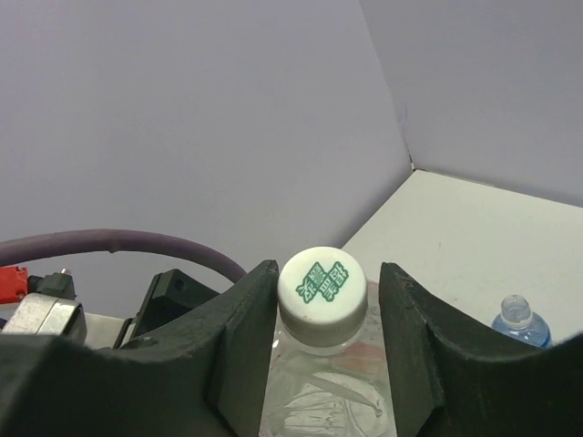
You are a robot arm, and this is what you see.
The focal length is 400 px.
Seen from the camera, which is farther off, the bottle @ x=519, y=323 or the white cap @ x=321, y=284?
=> The bottle.
Kindly provide the distance between the white cap @ x=321, y=284 and the bottle @ x=519, y=323. Measure in centimetres. A rough figure will do.
=> 35 centimetres.
What would you say the width of the white cap @ x=321, y=284 is? Measure in centimetres. A rough figure will do.
=> 3 centimetres.
